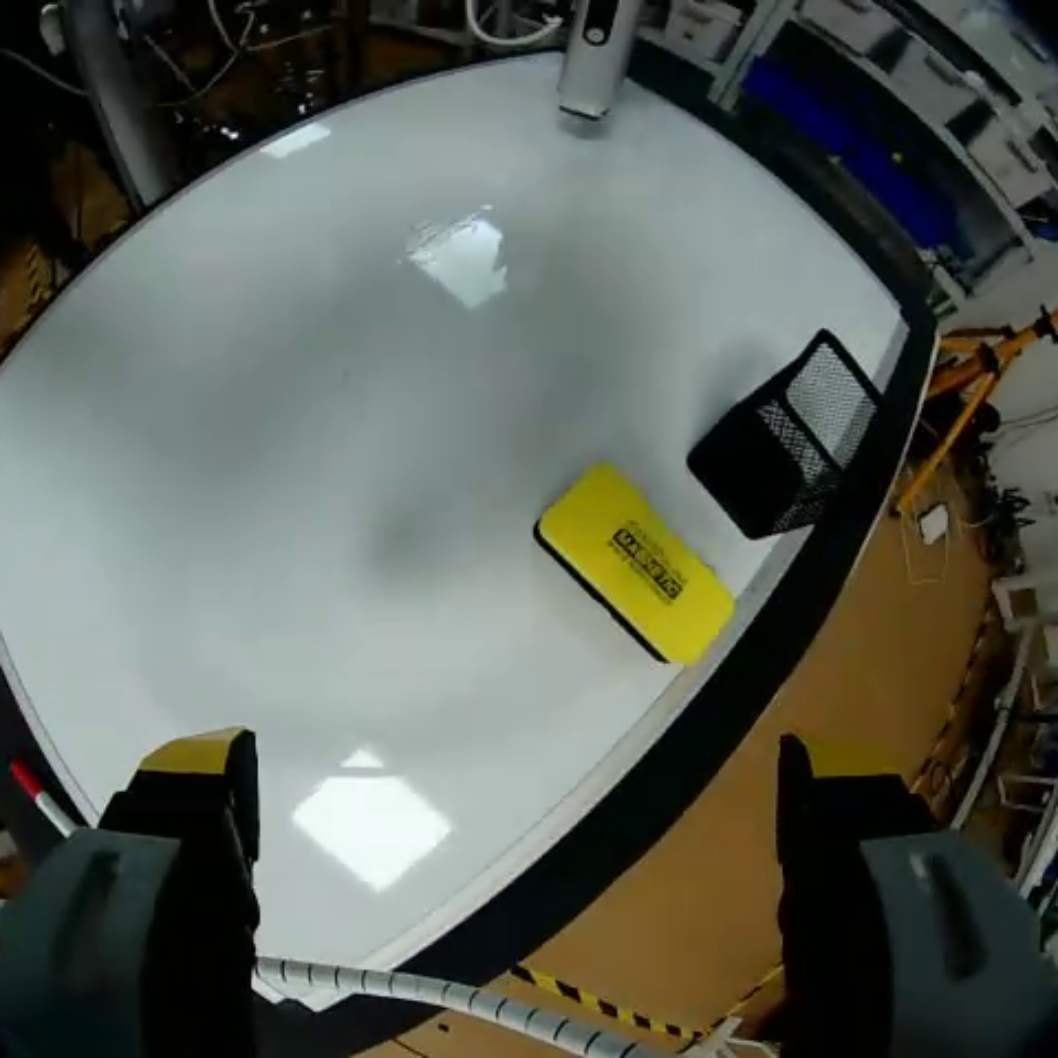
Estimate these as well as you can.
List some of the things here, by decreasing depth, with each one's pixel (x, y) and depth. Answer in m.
- black mesh pen holder: [779, 457]; 0.271 m
- yellow whiteboard eraser: [600, 530]; 0.227 m

